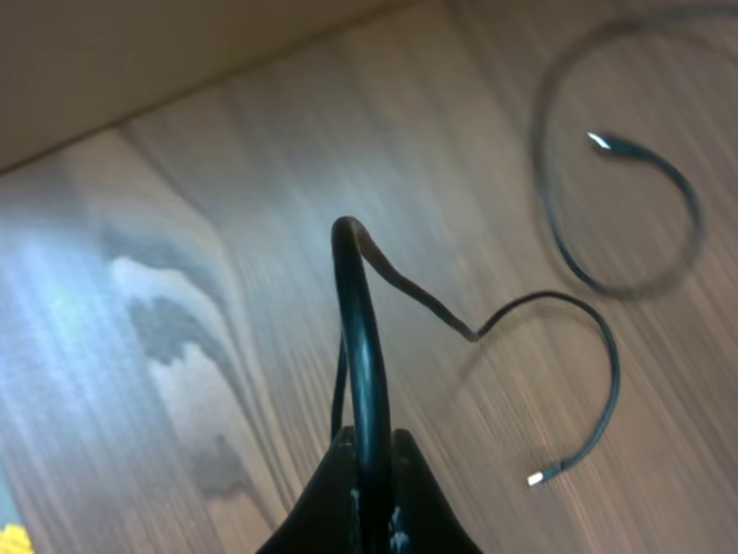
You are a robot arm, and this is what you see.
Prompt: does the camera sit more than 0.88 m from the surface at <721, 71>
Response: no

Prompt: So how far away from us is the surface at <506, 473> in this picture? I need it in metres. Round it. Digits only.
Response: 0.41

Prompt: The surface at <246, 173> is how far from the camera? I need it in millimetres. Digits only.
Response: 449

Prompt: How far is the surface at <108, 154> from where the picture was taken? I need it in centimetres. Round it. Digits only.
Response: 45

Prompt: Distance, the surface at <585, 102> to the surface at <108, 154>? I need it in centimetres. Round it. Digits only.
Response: 44

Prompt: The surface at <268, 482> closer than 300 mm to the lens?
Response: no

